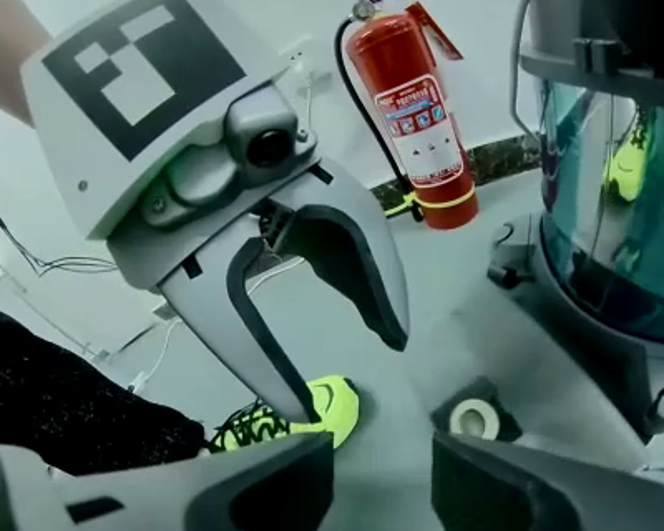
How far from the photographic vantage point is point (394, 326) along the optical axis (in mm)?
136

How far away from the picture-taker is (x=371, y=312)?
0.146 meters

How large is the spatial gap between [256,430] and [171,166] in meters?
0.345

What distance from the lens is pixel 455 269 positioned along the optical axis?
1.442ft

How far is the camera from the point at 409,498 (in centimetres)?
22.4

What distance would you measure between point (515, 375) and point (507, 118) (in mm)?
546

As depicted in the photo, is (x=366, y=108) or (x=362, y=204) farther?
(x=366, y=108)

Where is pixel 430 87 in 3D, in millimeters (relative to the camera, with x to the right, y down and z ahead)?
(146, -297, 355)

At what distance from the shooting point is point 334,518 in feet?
0.821

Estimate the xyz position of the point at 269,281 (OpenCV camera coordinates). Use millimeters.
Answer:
(-197, 47, 795)

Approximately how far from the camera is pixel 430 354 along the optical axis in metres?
0.350

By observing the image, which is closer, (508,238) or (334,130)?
(508,238)

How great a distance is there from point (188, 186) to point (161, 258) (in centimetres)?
3.6

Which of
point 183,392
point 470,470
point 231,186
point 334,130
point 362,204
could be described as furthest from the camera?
point 183,392

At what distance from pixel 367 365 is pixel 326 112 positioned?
0.530 m

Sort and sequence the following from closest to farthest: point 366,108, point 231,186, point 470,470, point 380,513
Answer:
point 470,470 → point 231,186 → point 380,513 → point 366,108

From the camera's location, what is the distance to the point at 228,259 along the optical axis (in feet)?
0.407

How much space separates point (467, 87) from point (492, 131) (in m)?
0.118

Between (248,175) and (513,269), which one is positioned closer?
(248,175)

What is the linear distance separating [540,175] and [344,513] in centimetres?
80.3

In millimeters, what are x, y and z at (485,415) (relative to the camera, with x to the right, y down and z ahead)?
(178, 174, 223)

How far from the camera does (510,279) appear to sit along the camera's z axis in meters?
0.336

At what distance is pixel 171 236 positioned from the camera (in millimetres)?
119
